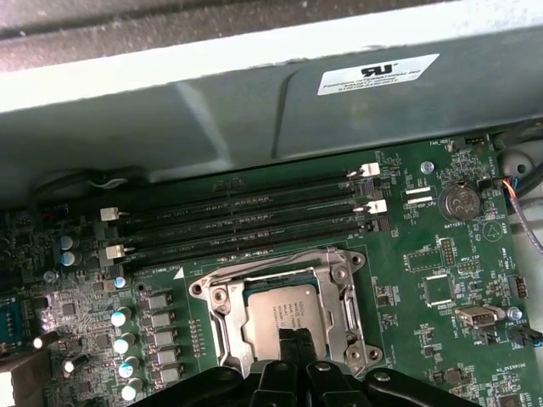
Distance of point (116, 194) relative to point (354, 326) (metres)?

0.156

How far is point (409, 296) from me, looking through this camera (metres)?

0.197

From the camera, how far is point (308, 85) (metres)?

0.091

